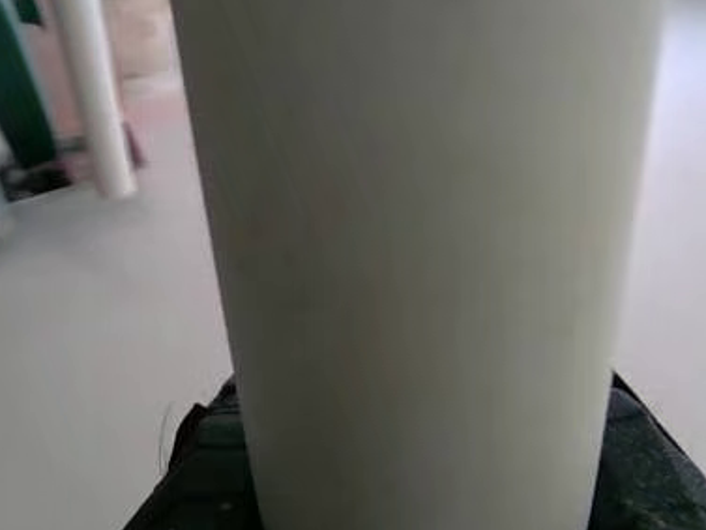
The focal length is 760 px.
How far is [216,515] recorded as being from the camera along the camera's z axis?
63 mm

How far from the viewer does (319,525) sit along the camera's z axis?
6.0 centimetres

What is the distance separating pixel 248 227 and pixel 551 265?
0.02 m

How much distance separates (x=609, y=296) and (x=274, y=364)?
0.99 inches

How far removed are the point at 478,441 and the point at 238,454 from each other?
0.083 feet

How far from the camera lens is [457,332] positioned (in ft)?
0.17

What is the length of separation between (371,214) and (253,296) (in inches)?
0.45

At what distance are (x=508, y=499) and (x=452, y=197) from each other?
0.02 metres

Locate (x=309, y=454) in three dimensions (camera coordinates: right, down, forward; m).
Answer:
(-0.003, 0.015, 0.057)

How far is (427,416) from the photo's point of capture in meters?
0.05

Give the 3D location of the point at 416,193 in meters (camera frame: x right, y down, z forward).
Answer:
(0.004, -0.005, 0.051)

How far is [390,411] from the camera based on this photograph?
54mm

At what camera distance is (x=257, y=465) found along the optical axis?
0.06 meters

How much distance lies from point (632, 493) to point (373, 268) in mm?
31

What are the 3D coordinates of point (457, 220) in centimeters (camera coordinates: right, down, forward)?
(0.7, -0.3, 5.1)

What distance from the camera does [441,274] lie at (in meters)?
0.05

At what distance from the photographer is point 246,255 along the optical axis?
56 mm

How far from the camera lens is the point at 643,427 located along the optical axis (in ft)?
0.23
